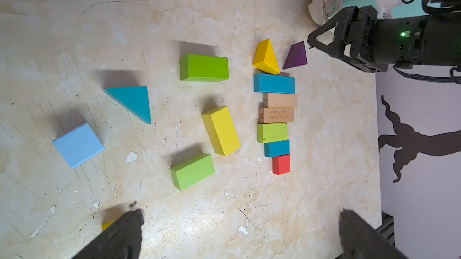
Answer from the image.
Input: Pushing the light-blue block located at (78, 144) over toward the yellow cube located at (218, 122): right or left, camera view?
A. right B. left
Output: A.
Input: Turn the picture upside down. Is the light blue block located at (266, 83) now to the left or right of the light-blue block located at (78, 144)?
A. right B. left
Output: B.
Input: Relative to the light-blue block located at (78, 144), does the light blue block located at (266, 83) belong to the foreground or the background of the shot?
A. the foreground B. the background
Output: B.
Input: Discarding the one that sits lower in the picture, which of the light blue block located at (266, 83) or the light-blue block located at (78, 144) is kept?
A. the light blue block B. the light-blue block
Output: A.
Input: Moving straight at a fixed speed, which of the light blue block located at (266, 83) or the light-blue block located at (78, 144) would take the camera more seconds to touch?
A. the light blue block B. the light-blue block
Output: A.
